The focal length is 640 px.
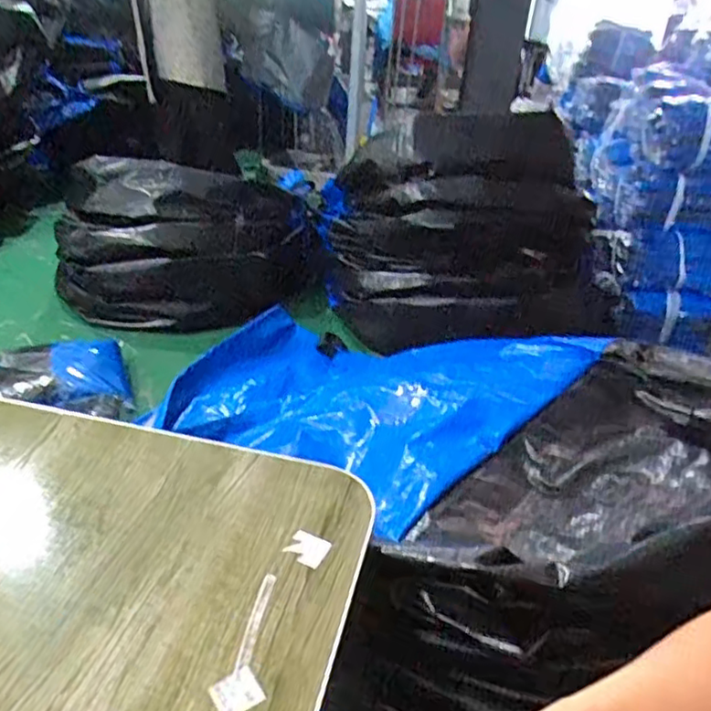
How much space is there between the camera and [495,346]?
1186 millimetres

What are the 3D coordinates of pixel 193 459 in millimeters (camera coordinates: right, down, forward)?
(-161, 103, 631)

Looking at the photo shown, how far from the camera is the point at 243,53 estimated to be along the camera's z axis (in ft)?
8.333

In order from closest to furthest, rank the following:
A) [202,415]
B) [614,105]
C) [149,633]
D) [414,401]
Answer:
[149,633] → [414,401] → [202,415] → [614,105]

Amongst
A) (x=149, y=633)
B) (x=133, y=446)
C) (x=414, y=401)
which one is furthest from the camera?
(x=414, y=401)

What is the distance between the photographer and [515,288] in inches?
71.68

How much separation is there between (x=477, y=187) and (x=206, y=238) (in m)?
0.742

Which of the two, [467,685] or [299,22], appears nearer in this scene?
[467,685]

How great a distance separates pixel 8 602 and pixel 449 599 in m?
0.352

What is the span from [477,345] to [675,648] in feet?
2.820

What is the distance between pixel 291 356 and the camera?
1.341 m

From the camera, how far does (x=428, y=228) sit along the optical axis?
1637mm

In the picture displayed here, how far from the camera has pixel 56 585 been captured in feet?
1.620

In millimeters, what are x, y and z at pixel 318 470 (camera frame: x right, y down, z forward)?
(-36, 113, 628)

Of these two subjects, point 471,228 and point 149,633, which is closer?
point 149,633

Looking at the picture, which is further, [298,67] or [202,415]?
[298,67]

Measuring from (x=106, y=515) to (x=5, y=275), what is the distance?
6.348ft

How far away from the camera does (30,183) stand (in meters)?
2.271

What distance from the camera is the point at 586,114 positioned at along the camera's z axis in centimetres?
227.9

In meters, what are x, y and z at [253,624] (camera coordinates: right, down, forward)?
(-0.077, 0.203, 0.480)

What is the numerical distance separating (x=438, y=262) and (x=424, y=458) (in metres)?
0.980

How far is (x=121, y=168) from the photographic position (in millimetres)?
1713

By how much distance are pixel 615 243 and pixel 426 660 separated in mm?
1693
